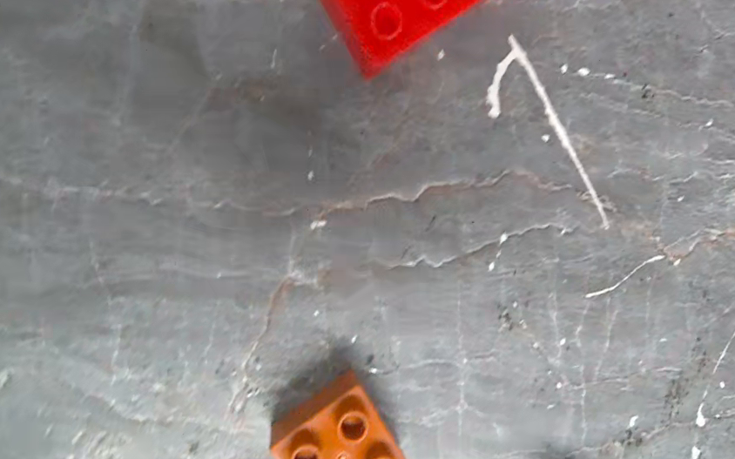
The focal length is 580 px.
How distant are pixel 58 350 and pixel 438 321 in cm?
11.6

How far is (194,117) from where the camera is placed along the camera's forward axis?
183 mm

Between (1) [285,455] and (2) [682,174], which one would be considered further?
(2) [682,174]

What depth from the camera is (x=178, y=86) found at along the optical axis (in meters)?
0.182

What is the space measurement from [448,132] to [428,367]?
0.073m

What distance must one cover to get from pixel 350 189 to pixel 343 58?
0.124 ft

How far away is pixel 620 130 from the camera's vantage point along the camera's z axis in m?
0.203

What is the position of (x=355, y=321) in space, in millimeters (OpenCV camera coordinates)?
(-3, 28, 190)

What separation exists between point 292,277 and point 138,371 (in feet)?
0.175

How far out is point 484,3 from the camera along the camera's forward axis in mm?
196

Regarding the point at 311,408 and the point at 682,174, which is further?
the point at 682,174

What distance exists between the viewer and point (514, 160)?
19.8 cm

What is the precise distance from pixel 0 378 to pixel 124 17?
104 mm

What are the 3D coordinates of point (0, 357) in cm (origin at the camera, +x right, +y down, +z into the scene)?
(-10.6, 3.5, 17.5)

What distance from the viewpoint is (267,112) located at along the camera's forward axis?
186 millimetres

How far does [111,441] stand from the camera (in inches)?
7.05

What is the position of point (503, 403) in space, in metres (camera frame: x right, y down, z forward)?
(0.048, 0.057, 0.197)

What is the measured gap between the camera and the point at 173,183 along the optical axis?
7.16 inches

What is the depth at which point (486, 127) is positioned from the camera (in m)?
0.196

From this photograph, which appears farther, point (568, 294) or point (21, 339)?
point (568, 294)

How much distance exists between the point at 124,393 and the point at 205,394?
0.023 meters
